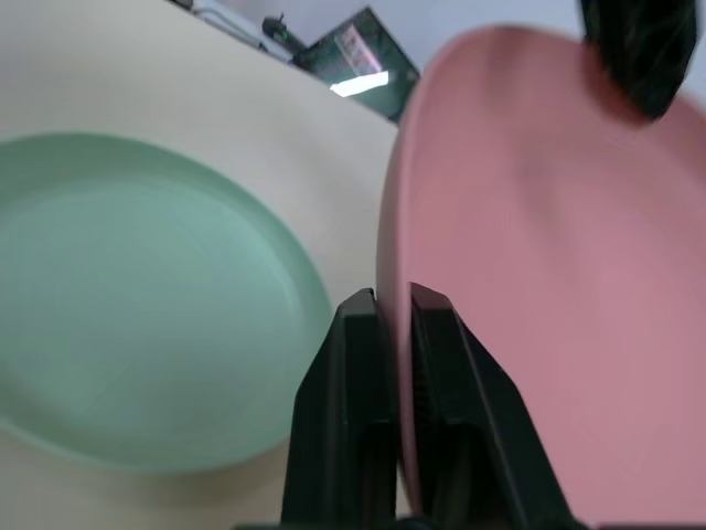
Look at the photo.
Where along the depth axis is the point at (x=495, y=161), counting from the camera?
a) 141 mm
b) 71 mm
a) 141 mm
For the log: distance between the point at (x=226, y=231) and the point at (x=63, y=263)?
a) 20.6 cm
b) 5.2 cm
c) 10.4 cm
c) 10.4 cm
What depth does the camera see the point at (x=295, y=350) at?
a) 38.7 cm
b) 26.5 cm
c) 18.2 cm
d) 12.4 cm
b) 26.5 cm
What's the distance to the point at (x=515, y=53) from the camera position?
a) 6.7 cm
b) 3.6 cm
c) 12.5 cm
c) 12.5 cm
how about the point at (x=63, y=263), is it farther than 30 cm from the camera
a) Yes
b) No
b) No
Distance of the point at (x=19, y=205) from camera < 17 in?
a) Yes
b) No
a) Yes
